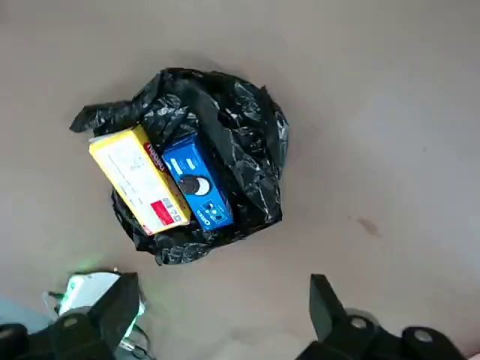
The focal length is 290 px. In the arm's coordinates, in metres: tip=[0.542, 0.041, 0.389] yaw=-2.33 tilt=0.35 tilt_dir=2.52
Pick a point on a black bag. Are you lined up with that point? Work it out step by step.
Black bag: at (240, 127)
Where the gripper would land: (228, 124)
Error right in the image ≈ 0.017 m
Error up in the image ≈ -0.005 m
Image right, in the arm's axes = (cos(yaw), sin(yaw)) = (cos(-2.33), sin(-2.33)) = (-0.688, -0.725)
Image up, in the arm's axes = (-sin(yaw), cos(yaw)) = (0.725, -0.688)
Move = error right × image right + error up × image up = 0.017 × (-0.688, -0.725) + (-0.005) × (0.725, -0.688) = (-0.015, -0.009) m
Target = tip + move = (0.542, 0.041) + (-0.015, -0.009) = (0.527, 0.032) m
Length of the move = √((-0.015)² + (-0.009)²) = 0.017 m
Lined up (within 0.02 m)? 0.017 < 0.02, so yes
